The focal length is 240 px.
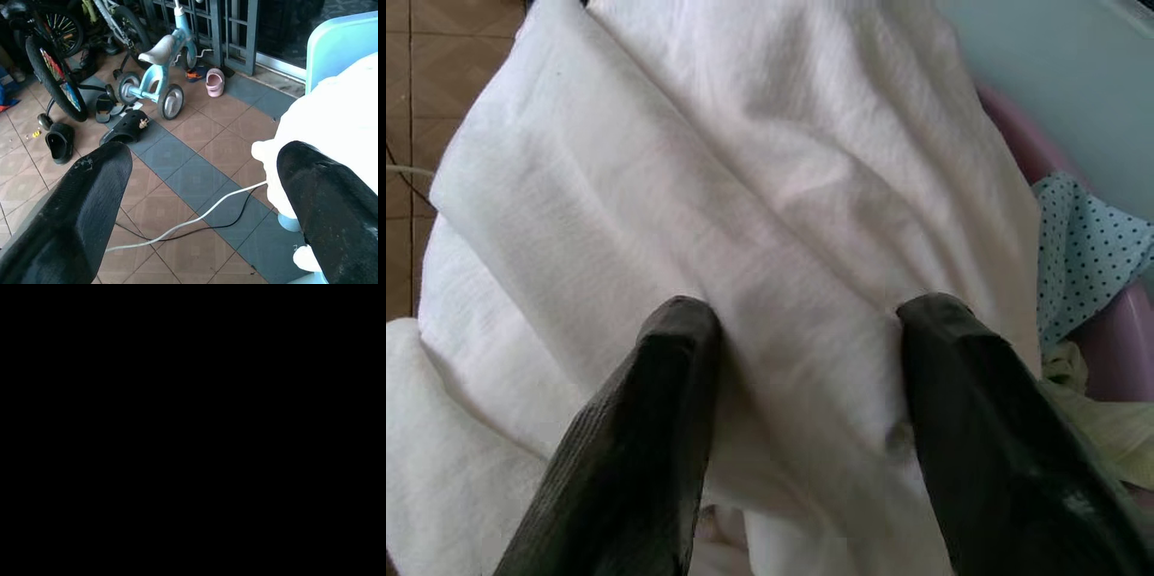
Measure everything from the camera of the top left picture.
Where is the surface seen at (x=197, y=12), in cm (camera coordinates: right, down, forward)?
(3.6, -65.0, 119.0)

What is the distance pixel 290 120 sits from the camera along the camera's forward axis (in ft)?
1.047

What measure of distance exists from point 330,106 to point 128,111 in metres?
1.062

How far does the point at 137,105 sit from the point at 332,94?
3.488 feet

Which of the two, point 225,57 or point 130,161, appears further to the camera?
point 225,57

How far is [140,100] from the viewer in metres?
1.247

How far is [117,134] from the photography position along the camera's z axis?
1.027 meters

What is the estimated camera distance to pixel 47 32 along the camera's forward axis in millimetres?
1149

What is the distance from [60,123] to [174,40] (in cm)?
68.6

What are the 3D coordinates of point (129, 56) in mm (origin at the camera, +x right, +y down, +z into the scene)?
(-379, -533, 1481)

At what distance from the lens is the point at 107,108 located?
3.993 feet

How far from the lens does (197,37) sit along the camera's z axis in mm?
1283

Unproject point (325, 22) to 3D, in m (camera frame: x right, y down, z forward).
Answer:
(0.205, -0.182, 0.357)

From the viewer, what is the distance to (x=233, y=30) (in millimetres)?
1153

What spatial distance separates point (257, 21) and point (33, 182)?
1.201m

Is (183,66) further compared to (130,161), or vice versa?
(183,66)

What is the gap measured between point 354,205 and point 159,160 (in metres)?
0.975

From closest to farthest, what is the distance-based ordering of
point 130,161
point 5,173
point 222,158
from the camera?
point 130,161, point 222,158, point 5,173

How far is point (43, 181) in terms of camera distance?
3.420 ft

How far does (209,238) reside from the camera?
0.807 m

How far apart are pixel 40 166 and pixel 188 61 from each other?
88.1 centimetres

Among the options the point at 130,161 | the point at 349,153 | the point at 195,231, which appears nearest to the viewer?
the point at 130,161
